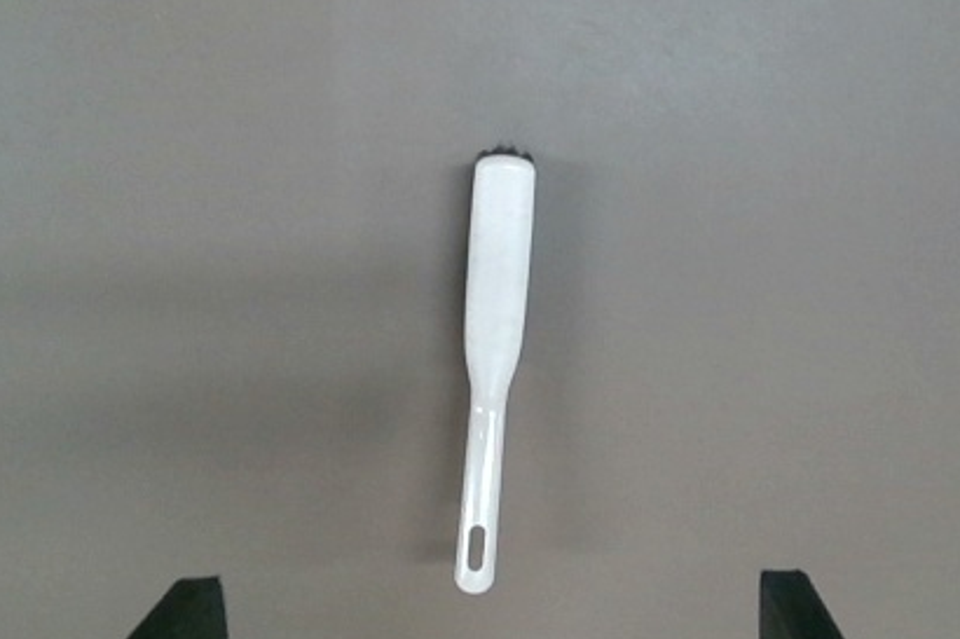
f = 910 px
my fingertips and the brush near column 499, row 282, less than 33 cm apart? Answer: nope
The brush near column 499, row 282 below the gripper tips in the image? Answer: nope
